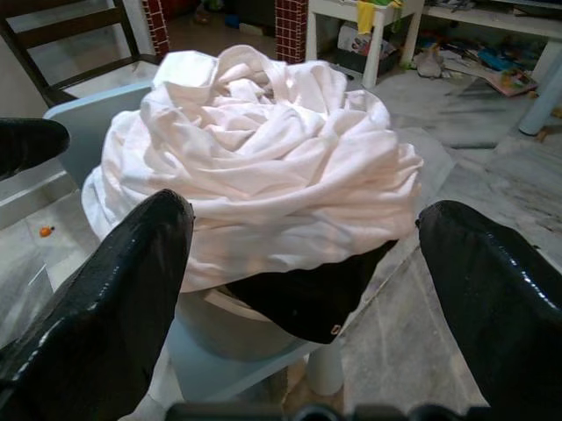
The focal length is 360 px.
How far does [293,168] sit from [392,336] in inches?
29.63

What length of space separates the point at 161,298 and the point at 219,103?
0.37 metres

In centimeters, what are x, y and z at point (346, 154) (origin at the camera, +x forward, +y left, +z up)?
(31.5, -5.8, 4.7)

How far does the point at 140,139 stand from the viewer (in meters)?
0.37

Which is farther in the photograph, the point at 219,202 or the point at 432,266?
the point at 219,202

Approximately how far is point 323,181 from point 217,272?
11.6 cm

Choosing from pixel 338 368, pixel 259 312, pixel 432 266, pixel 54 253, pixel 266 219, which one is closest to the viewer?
pixel 432 266

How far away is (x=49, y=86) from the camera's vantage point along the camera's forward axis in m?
1.08

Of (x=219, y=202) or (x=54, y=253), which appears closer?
(x=219, y=202)

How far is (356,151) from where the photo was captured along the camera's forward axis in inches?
12.56

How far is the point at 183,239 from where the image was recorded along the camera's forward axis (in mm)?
91

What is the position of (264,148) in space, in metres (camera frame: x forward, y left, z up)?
(0.334, 0.015, 0.055)

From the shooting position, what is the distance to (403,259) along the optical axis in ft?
3.56

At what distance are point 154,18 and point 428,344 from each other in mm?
1420

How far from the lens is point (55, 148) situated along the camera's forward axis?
7.67 inches

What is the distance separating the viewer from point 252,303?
14.58 inches

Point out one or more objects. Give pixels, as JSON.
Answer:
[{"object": "black garment", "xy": [307, 298]}]

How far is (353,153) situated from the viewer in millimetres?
317
